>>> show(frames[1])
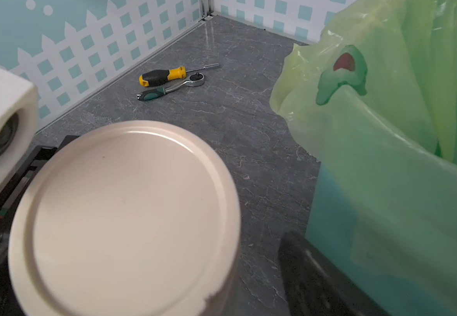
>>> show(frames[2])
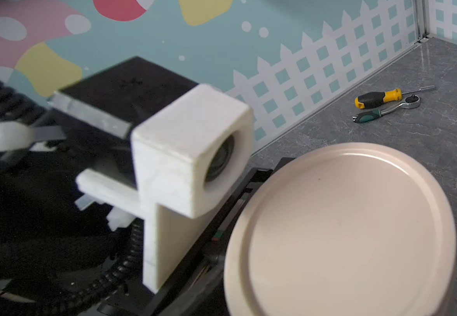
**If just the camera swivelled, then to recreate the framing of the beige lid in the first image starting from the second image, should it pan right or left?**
right

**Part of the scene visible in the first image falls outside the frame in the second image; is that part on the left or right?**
right

